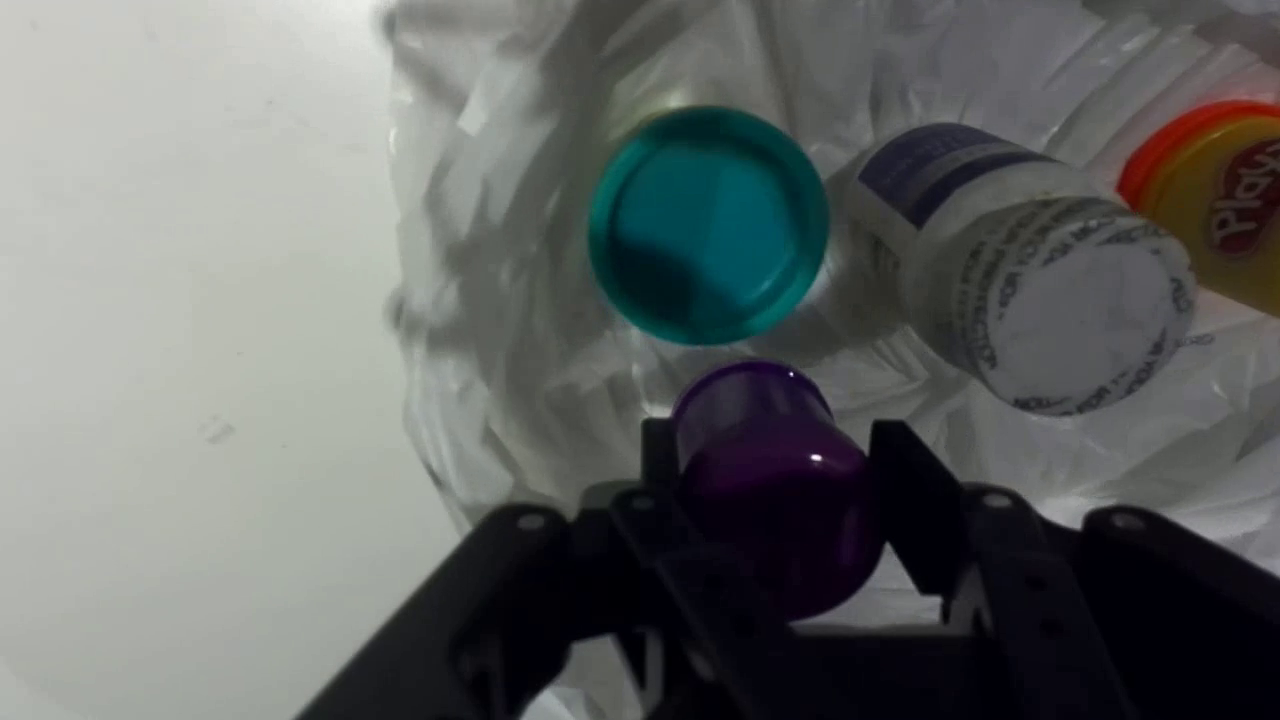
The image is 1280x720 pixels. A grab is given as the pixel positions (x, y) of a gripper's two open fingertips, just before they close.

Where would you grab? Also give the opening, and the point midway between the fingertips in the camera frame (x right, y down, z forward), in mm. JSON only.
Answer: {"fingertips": [[907, 385], [1104, 119]], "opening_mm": 66, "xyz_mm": [77, -22, 158]}

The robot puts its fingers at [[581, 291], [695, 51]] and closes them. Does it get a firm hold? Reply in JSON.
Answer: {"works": true}

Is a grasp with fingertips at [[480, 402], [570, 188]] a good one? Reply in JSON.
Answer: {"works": false, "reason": "finger_hits_object"}

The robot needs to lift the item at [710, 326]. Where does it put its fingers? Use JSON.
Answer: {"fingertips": [[565, 282], [823, 122]]}

